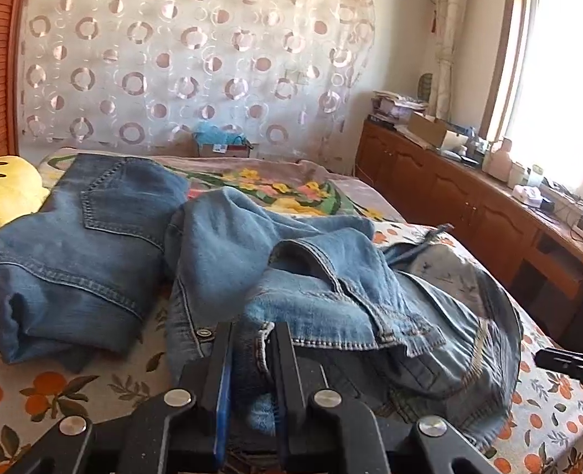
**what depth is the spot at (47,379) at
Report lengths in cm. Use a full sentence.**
From the lens, the spot at (47,379) is about 18.3cm away.

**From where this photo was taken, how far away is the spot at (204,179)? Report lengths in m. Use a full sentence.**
The z-distance from the camera to the spot at (204,179) is 1.205m.

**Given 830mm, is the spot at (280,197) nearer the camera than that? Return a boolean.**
False

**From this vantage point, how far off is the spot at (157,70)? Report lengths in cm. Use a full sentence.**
The range from the camera to the spot at (157,70) is 166.2cm.

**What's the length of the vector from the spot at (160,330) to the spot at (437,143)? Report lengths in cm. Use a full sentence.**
The spot at (160,330) and the spot at (437,143) are 185.9cm apart.

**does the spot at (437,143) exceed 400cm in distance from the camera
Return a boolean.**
False

